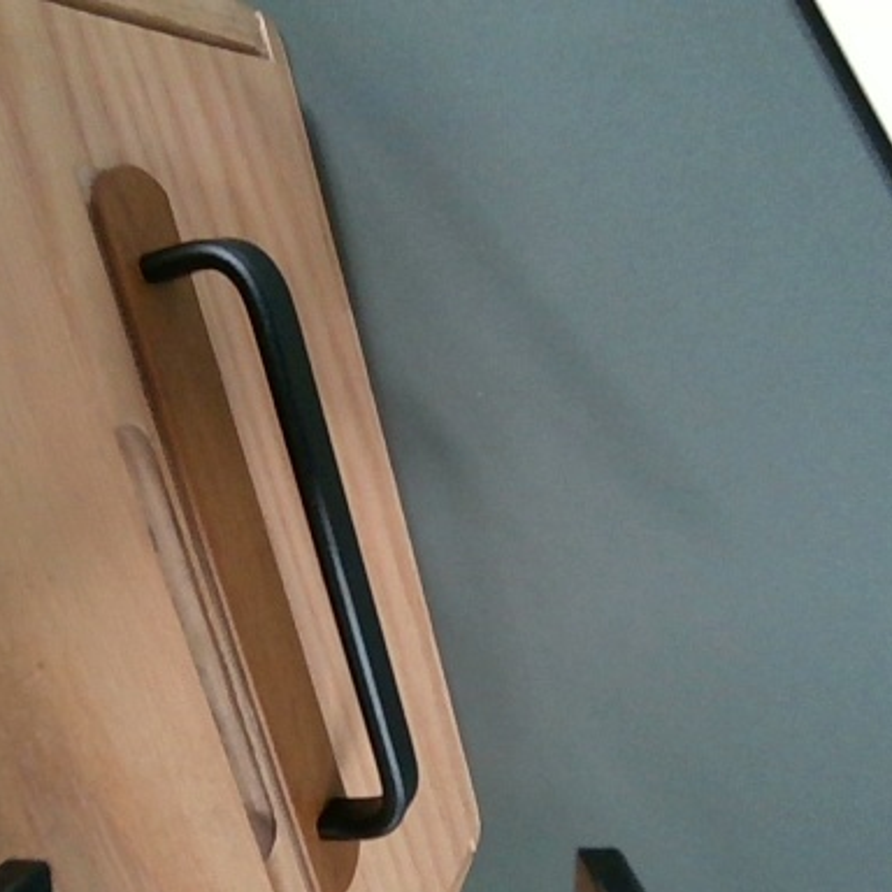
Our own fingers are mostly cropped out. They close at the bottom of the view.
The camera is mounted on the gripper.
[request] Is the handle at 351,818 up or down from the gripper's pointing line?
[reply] Down
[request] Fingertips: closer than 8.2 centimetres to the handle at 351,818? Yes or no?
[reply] No
